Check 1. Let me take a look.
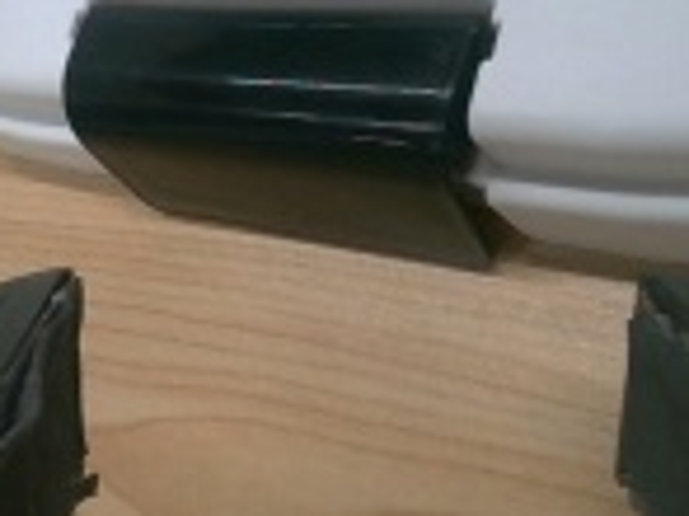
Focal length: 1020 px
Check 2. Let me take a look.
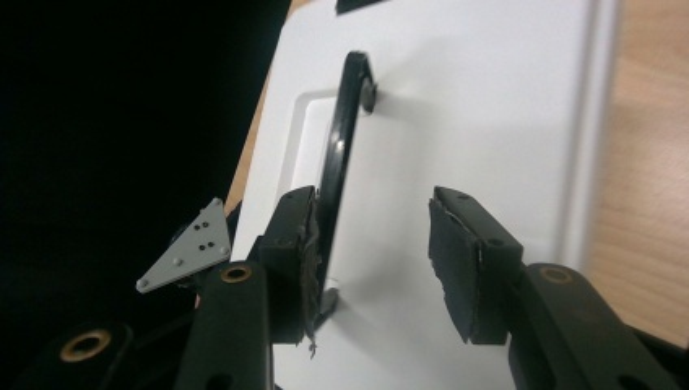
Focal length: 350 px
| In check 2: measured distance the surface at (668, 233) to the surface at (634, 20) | 0.14 meters |
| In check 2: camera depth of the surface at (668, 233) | 0.20 meters |
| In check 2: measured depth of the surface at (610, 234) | 0.22 meters |
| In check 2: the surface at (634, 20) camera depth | 0.23 meters |
